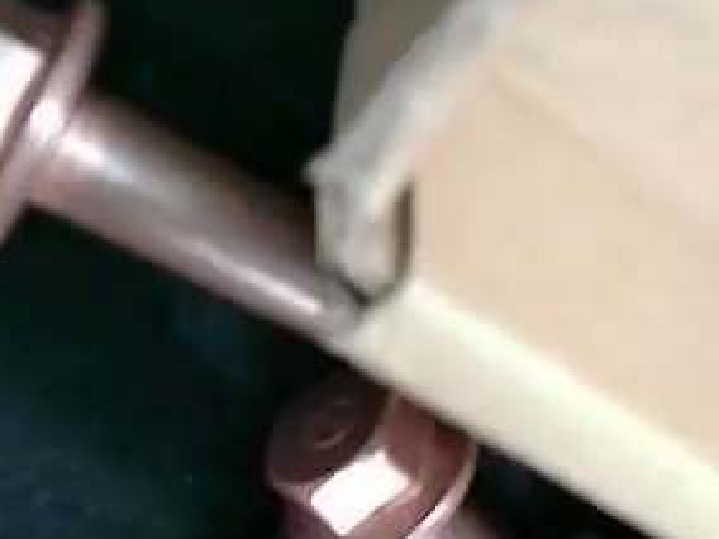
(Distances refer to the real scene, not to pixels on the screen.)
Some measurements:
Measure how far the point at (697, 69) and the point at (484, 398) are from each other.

4.7 centimetres.

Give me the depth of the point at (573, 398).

6.6 centimetres.

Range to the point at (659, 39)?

9.8 centimetres.

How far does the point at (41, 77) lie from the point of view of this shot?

8.5 centimetres.

